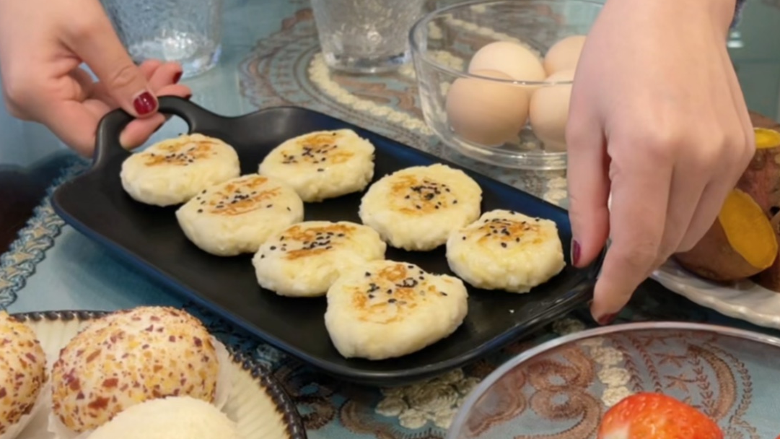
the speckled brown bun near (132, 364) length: 6.6 cm.
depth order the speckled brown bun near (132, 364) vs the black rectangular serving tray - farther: The black rectangular serving tray.
